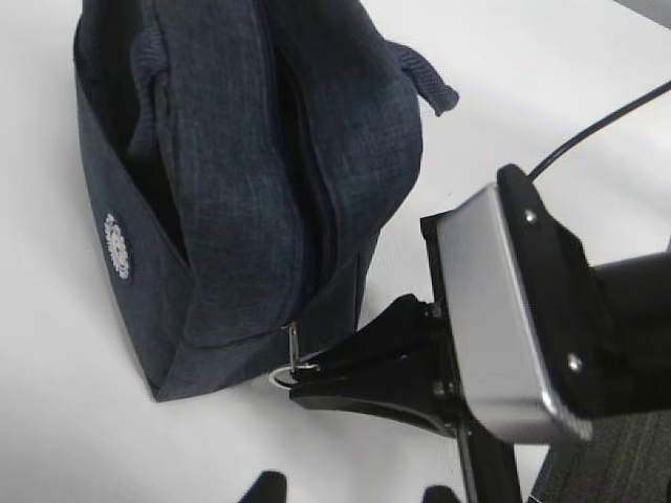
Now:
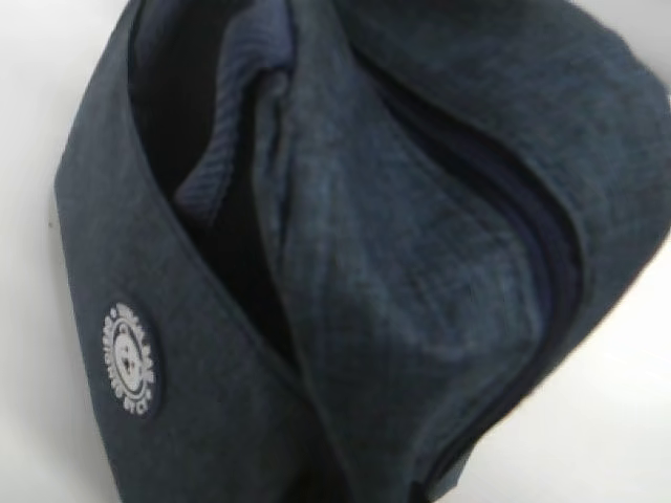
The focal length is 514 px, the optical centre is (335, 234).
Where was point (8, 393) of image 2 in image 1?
[78, 266]
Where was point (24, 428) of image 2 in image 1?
[88, 286]
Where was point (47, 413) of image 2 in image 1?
[102, 278]
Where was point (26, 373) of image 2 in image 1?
[89, 254]
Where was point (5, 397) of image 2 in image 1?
[76, 268]
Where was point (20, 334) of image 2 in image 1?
[84, 230]
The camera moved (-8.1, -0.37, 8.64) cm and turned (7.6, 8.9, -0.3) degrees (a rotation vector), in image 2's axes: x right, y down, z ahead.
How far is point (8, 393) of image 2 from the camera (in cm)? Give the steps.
Match in image 1: (78, 266)
Lens distortion: small
Corrected for the turn = (78, 266) rotated by (-7.6, -8.9, 0.3) degrees = (-38, 341)
Parallax in y = 341 − 393 = -52 px
Pixels from centre = 341 − 234 = 107 px
Depth = (focal length × move down − pixels from centre × move ahead) ÷ parallax = (514 × (-0.37) − 107 × 8.64) ÷ (-52) = (-190.18 − 924.48) ÷ (-52) = -1114.66 ÷ (-52) = 21.4 cm
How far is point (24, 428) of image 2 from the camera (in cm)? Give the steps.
Match in image 1: (88, 286)
Lens distortion: small
Corrected for the turn = (88, 286) rotated by (-7.6, -8.9, 0.3) degrees = (-27, 363)
Parallax in y = 363 − 428 = -65 px
Pixels from centre = 363 − 234 = 129 px
Depth = (focal length × move down − pixels from centre × move ahead) ÷ parallax = (514 × (-0.37) − 129 × 8.64) ÷ (-65) = (-190.18 − 1114.56) ÷ (-65) = -1304.74 ÷ (-65) = 20.1 cm
